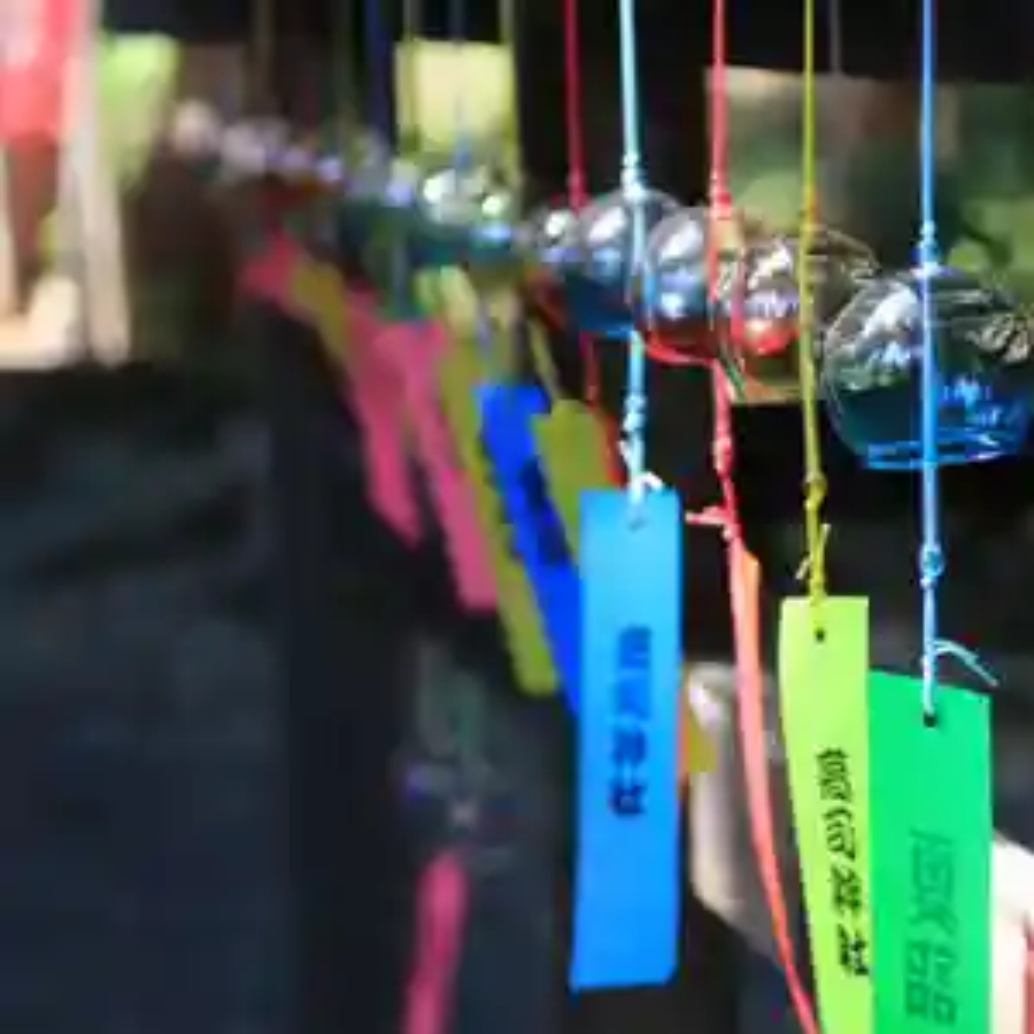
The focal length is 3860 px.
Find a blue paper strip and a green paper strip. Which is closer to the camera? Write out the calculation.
Blue paper strip: at (629, 742), depth ≈ 151.8 cm
Green paper strip: at (932, 911), depth ≈ 133.2 cm
Comparison: 133.2 < 151.8
Answer: green paper strip
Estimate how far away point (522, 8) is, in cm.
210.9
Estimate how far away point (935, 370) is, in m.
1.307
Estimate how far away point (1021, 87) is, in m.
1.878
